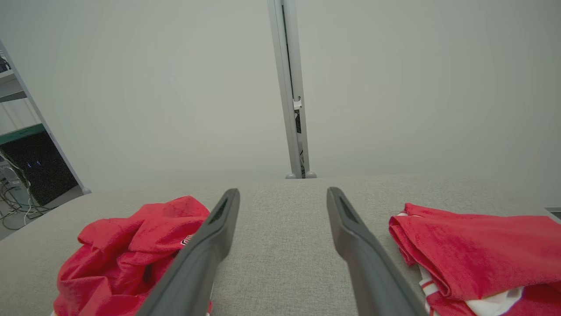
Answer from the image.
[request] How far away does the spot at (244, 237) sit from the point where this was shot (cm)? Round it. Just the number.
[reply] 31
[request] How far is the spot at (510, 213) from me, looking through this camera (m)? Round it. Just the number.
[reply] 0.30
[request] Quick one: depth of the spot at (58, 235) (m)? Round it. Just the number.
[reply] 0.40
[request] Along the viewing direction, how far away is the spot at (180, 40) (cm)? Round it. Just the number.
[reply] 64
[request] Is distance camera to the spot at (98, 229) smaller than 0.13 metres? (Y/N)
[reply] N
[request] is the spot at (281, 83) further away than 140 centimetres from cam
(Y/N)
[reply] N
